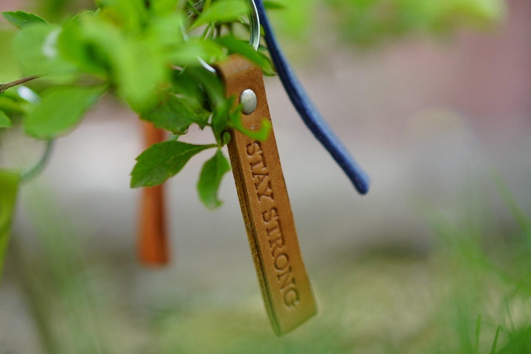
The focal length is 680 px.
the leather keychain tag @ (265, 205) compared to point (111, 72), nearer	point (111, 72)
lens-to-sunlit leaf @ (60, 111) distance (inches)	7.5
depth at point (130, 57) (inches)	7.2
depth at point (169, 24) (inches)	7.6
